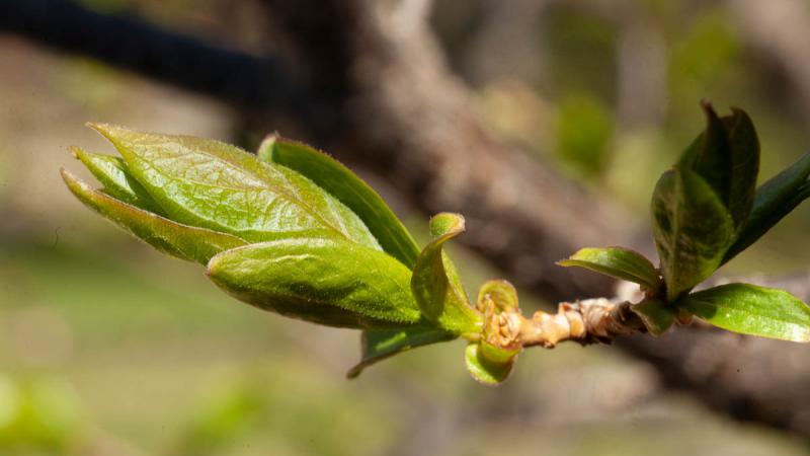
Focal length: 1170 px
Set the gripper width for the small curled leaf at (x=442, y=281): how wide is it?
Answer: Approx. 0.4 centimetres
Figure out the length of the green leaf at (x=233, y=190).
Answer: Approx. 2.6 centimetres
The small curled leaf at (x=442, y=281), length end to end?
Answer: Approx. 1.0 centimetres
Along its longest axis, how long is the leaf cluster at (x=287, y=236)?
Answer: Approx. 4.1 centimetres
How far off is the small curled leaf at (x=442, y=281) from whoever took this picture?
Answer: Approx. 10.3 centimetres
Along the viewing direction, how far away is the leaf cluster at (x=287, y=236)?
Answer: Approx. 9.9 centimetres
